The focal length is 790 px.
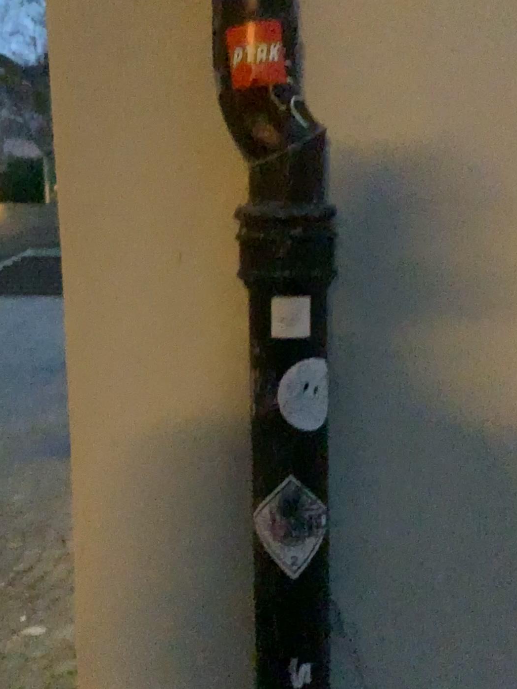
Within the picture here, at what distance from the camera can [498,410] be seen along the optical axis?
1.05m

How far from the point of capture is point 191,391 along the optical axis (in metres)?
1.10

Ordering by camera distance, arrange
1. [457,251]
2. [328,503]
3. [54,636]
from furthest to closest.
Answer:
[54,636] > [328,503] > [457,251]

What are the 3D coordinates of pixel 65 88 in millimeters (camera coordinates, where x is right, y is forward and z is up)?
(-261, 1064, 346)

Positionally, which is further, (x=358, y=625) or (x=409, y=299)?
(x=358, y=625)

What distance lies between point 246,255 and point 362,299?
0.18 m

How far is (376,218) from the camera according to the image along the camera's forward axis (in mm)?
1031

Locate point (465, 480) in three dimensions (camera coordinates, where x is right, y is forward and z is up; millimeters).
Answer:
(280, 1072, -185)

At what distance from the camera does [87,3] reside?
3.35ft

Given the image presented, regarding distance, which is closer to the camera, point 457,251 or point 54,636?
point 457,251

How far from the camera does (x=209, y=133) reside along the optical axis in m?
1.03

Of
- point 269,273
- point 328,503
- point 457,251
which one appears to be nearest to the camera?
point 269,273

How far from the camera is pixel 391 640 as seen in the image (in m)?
1.14

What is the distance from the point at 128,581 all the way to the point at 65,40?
0.76 meters

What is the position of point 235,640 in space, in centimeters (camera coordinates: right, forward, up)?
(-3, 115, -42)

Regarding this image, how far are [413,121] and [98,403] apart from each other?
0.57 m

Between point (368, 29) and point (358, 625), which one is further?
point (358, 625)

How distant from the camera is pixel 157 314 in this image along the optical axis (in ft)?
3.55

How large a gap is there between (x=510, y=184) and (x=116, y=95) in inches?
20.6

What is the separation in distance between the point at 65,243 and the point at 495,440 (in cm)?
64

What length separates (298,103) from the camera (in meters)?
0.96

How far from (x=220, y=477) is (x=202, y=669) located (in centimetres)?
29

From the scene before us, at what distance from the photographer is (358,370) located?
107 centimetres
